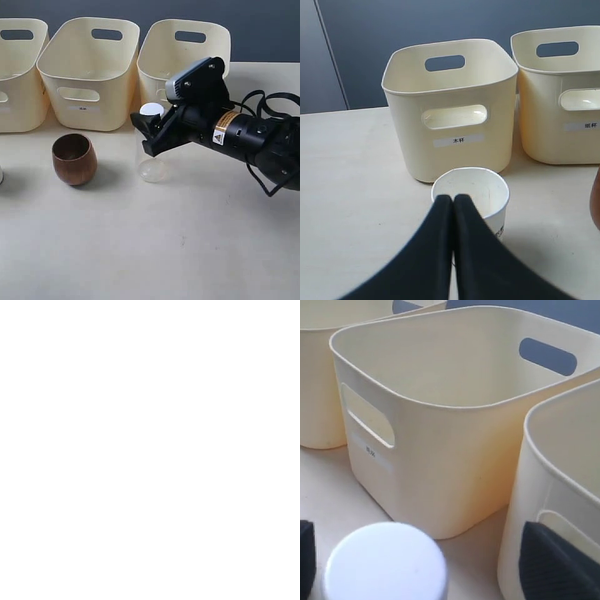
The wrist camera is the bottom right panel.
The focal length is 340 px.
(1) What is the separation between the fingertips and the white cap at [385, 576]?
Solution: 0.021m
